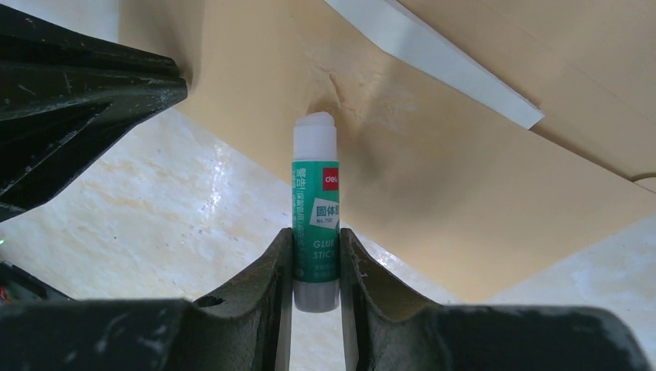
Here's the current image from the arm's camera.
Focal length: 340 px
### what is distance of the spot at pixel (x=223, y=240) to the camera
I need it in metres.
0.222

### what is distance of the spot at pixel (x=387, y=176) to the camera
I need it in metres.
0.148

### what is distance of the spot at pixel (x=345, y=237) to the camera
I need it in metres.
0.128

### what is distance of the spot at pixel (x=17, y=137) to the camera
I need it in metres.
0.112

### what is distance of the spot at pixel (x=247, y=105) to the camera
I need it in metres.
0.153

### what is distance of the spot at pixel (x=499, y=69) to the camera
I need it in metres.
0.111

